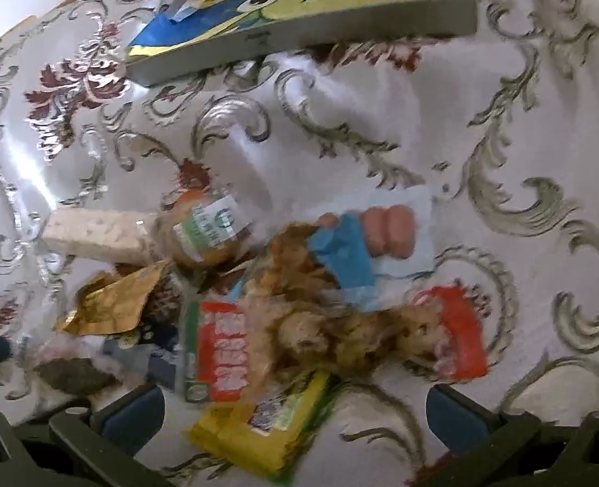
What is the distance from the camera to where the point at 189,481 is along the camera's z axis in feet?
0.622

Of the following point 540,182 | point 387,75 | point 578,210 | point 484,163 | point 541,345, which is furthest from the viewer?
point 387,75

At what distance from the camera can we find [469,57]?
25.1 centimetres

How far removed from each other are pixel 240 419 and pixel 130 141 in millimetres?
258

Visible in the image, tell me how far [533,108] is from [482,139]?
46mm

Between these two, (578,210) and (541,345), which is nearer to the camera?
(541,345)

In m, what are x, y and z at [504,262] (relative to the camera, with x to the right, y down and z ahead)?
(0.111, 0.008, 0.200)

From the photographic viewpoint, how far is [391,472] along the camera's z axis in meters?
0.153

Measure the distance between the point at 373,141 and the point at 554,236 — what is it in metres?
0.144

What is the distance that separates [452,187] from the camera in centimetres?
25.4

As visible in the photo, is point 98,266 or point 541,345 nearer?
point 541,345

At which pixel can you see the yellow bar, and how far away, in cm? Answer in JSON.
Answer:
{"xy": [257, 433], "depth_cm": 17.4}

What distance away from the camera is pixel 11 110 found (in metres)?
0.381

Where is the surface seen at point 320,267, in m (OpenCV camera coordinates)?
(0.011, 0.013, 0.219)

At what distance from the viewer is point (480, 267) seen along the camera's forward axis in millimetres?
207

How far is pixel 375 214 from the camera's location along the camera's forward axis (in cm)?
24.5

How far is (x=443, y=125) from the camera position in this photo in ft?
0.883

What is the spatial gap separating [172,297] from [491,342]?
213 mm

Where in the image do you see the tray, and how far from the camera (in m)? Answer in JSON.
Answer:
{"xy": [300, 32], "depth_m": 0.312}
